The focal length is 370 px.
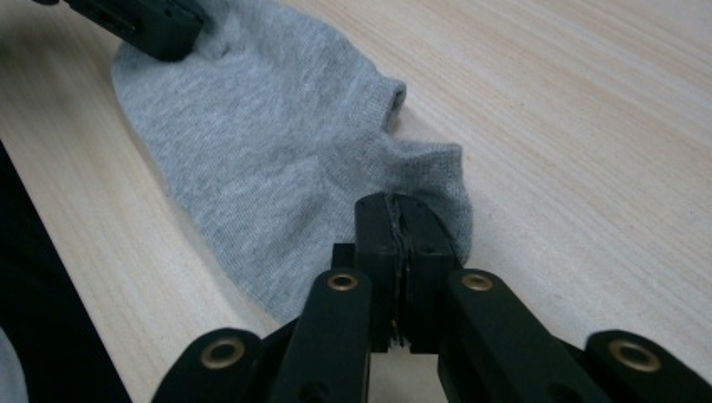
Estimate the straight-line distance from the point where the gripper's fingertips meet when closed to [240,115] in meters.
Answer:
0.064

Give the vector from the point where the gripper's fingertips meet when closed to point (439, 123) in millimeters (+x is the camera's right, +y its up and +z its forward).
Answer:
(22, 36, 24)

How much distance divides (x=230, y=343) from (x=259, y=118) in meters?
0.088

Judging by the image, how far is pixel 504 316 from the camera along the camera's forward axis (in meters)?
0.061

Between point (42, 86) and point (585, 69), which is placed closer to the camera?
point (585, 69)

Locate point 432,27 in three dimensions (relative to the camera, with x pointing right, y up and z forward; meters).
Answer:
(0.033, 0.075, 0.156)

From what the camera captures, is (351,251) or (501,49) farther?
(501,49)

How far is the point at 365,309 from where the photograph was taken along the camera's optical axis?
0.062 meters

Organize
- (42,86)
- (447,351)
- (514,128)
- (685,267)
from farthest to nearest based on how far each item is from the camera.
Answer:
(42,86) > (514,128) > (685,267) > (447,351)

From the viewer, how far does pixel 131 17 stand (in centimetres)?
13.9

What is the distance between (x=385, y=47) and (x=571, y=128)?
0.261 ft

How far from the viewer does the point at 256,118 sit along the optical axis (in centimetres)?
12.8

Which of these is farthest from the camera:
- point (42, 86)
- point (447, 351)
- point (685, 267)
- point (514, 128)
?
point (42, 86)

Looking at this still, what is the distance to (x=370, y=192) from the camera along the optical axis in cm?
10.4

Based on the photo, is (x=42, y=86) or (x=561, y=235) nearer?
(x=561, y=235)

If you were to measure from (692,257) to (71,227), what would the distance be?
210 mm

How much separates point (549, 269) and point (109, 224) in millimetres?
154

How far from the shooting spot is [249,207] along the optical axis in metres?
0.108

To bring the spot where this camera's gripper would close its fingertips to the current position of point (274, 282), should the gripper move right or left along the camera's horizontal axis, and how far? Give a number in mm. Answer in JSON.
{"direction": "left", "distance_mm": 30}

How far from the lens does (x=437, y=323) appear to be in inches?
2.97

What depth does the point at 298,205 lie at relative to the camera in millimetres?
105

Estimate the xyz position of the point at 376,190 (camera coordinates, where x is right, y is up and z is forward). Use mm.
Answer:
(6, 3, 103)

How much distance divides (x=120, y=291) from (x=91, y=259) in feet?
0.061

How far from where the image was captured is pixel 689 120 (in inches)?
4.94

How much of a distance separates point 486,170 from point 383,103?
4.6cm

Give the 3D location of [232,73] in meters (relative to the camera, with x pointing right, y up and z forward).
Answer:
(-0.048, 0.051, 0.144)

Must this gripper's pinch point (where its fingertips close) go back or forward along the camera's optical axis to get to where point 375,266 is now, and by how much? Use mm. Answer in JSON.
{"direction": "back", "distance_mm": 37}
